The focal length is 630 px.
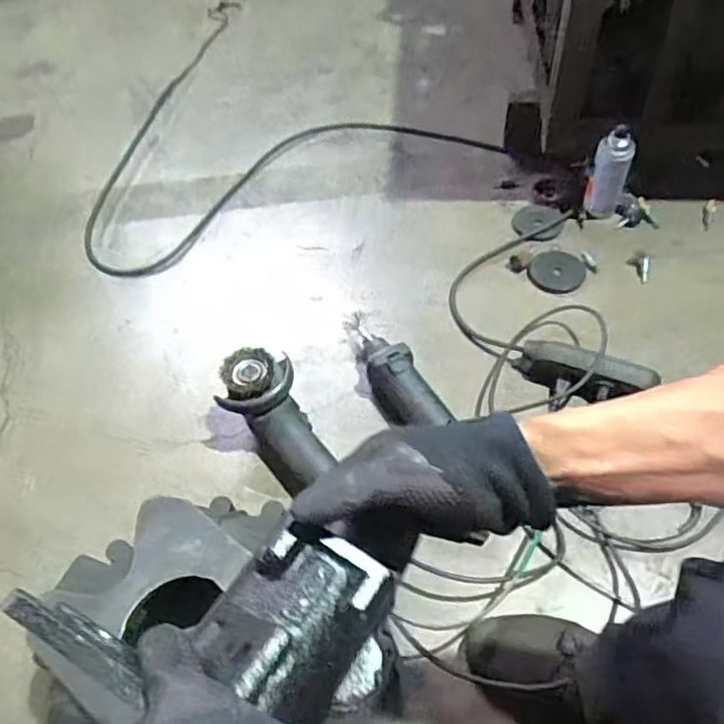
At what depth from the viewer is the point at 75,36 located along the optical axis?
1.72m

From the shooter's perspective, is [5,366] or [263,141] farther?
[263,141]

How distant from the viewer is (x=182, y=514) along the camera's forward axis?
61.9 centimetres

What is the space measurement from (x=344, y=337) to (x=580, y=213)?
0.49m

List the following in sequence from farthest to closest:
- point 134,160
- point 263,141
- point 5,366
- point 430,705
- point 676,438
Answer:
point 263,141, point 134,160, point 5,366, point 430,705, point 676,438

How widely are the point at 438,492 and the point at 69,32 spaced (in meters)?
1.82

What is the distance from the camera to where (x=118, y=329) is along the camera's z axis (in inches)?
40.21

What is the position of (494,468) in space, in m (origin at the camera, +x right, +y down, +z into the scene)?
(0.073, 0.058, 0.336)

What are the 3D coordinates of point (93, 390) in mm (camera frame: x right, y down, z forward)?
(-391, 44, 941)

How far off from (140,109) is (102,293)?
582 mm

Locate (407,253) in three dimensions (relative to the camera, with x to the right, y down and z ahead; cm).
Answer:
(8.1, -18.8, 110.9)

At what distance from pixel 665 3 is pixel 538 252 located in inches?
14.75

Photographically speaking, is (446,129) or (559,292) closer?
(559,292)

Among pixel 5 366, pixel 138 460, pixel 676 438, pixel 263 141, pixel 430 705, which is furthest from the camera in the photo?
pixel 263 141

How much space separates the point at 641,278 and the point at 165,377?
76.1 cm

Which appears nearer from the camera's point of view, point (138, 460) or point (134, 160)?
point (138, 460)

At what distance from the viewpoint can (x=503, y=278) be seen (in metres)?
1.02

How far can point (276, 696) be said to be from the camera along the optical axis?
0.32 meters

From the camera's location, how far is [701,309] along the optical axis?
0.96 meters

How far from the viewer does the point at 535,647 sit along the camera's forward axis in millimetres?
638

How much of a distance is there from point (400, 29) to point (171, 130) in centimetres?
58.6

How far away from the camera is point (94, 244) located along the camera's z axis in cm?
114.5

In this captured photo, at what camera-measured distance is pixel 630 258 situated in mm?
1014
